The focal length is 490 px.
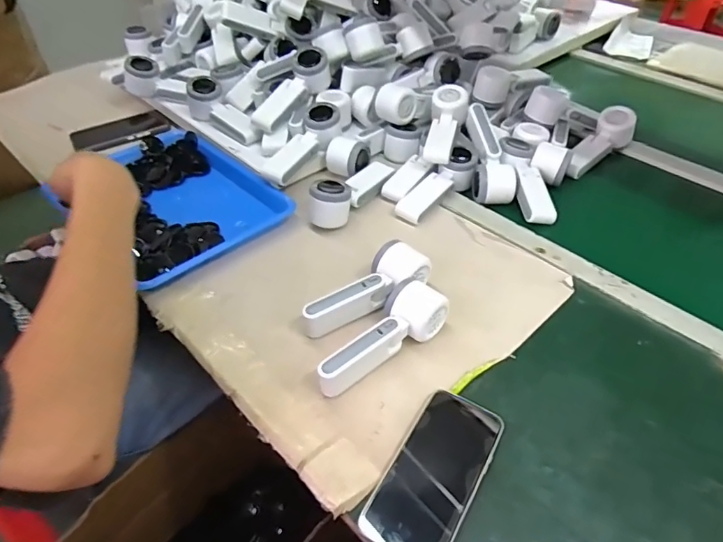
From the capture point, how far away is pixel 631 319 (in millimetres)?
571

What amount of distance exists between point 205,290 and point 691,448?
0.563 m

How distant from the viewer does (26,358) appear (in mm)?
356

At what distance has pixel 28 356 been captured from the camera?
0.358 meters

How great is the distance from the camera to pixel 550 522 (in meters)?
0.417

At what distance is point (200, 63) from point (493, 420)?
89.7cm

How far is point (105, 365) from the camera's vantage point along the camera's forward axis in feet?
1.273

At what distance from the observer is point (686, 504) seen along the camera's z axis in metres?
0.424

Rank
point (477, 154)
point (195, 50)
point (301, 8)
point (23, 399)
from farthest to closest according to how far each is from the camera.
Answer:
1. point (195, 50)
2. point (301, 8)
3. point (477, 154)
4. point (23, 399)

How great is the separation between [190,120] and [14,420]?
0.709 meters

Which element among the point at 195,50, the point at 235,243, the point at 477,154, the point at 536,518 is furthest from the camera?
the point at 195,50

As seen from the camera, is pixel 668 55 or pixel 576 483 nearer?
pixel 576 483

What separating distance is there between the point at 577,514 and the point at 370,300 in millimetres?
293

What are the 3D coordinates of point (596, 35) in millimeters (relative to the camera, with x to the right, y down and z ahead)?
(591, -592, 1251)

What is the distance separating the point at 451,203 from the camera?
75.0cm

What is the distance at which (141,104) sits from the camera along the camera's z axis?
42.13 inches

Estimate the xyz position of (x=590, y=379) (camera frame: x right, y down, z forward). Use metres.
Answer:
(0.249, 0.119, 0.527)

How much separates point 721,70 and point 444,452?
123.1cm

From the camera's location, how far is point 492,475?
1.455 ft

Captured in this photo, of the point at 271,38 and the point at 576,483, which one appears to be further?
the point at 271,38

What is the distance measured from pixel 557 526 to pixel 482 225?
40.6 centimetres

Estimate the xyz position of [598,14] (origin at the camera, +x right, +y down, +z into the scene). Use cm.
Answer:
(62.7, -67.6, 131.8)

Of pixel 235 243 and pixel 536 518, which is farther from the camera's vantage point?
pixel 235 243
